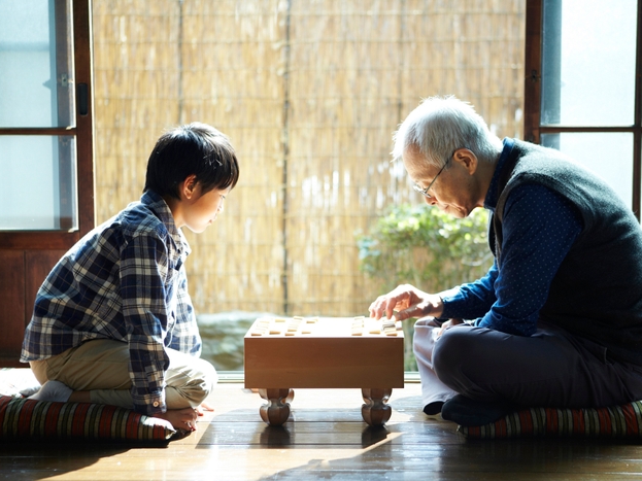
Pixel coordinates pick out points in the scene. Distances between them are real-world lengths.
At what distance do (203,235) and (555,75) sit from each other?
274 centimetres

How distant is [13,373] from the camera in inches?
96.5

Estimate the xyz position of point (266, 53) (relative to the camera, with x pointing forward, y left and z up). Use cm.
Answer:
(466, 35, 122)

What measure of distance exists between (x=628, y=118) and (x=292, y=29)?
2.52 metres

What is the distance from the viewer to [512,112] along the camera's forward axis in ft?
14.9

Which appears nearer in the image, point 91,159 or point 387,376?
point 387,376

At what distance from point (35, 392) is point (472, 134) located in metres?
1.53

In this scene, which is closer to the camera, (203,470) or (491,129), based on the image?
(203,470)

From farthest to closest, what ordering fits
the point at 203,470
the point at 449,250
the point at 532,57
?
the point at 449,250 → the point at 532,57 → the point at 203,470

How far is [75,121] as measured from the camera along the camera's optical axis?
274 centimetres

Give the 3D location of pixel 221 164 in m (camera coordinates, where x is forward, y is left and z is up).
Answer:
(2.12, 0.29, 0.23)

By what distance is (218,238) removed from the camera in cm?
481

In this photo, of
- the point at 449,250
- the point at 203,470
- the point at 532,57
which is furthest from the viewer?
the point at 449,250

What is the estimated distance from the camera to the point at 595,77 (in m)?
2.71

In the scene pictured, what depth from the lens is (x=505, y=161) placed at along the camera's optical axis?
6.56 ft

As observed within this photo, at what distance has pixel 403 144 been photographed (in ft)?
6.73

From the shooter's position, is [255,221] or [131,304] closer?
[131,304]

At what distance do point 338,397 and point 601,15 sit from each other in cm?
172

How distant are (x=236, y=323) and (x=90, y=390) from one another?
9.05ft

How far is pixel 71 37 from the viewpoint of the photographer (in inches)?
107

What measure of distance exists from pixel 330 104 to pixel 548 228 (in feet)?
10.0

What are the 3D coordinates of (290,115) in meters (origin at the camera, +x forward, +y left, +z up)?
(4.69, 0.20, 0.82)

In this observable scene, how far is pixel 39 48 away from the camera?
2.76 meters
